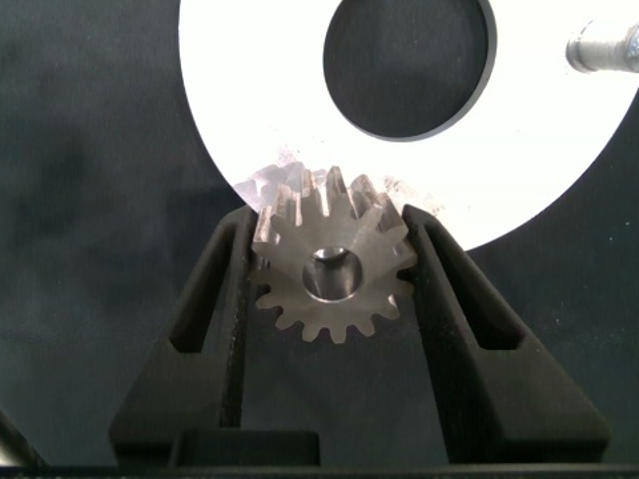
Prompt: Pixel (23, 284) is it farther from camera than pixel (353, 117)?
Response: Yes.

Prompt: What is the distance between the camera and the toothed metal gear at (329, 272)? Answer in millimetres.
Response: 117

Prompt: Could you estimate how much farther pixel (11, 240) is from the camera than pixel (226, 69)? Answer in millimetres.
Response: 33

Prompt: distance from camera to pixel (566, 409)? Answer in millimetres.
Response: 69

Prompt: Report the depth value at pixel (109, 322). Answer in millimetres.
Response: 179

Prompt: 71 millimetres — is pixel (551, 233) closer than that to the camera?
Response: No.

